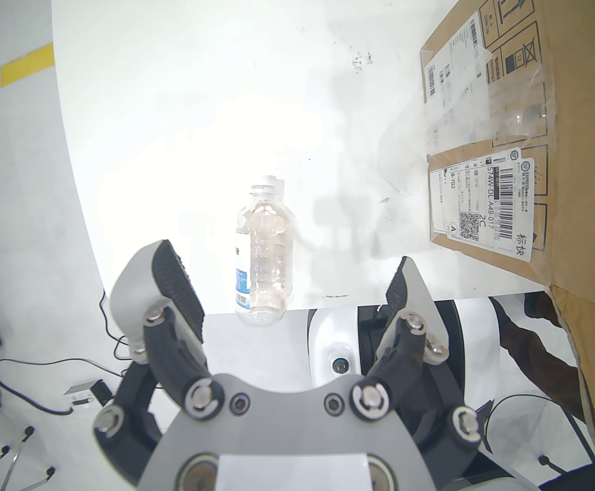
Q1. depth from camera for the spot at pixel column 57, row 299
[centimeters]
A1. Maybe 108.1 cm.

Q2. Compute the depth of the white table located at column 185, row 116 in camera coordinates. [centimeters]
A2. Its depth is about 28.3 cm.

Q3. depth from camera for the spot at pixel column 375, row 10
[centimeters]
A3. 24.1 cm or so.

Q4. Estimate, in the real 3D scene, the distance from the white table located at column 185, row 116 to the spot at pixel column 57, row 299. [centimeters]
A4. Looks like 140.8 cm.

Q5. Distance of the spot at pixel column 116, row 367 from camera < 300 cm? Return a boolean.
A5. True

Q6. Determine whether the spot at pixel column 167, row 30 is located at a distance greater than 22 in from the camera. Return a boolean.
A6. False

